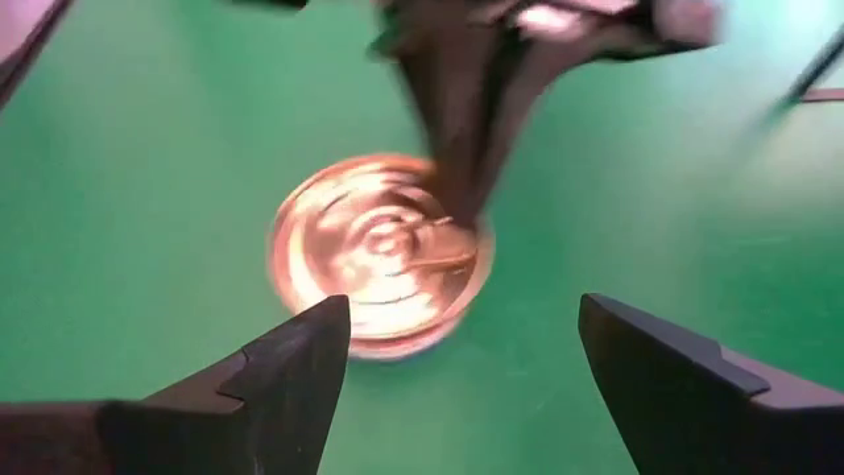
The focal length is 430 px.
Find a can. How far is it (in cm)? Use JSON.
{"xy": [381, 251], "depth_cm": 18.8}
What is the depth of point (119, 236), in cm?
22.5
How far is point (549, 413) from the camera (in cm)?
18.5
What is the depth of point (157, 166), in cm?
25.2
